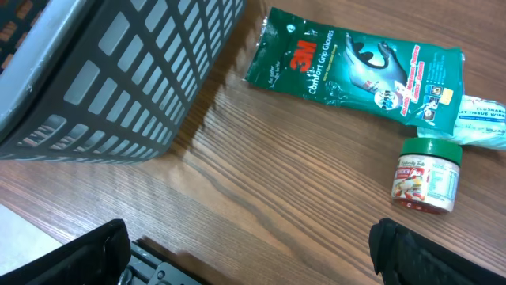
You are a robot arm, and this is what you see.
1. Assuming grippers parked at each side edge of the image and the closer one picks things up, will the right gripper pick up the grey slatted basket seen at (109,97)? Return JSON.
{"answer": "no"}
2. With sorted(objs, key=lambda o: -o.x), would the grey slatted basket seen at (109,97) appear before or after a detection at the image's centre column? Return JSON.
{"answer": "after"}
